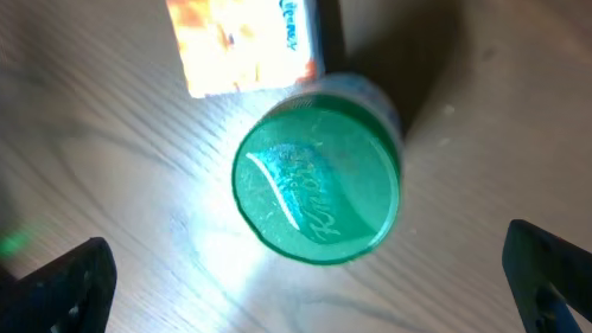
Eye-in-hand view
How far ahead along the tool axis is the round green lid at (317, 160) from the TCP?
53 mm
